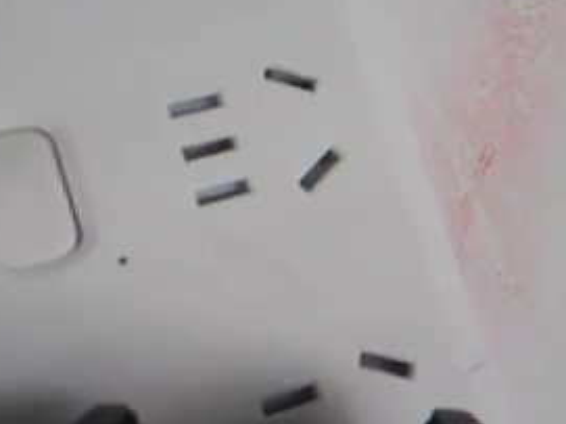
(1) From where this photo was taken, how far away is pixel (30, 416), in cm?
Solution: 12.5 cm
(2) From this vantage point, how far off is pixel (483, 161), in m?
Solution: 0.183 m
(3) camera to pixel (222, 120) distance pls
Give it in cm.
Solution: 14.0 cm
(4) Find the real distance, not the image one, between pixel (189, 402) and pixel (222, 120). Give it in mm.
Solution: 38 mm
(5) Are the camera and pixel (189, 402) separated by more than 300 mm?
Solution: No
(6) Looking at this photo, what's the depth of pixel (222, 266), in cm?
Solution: 13.5 cm
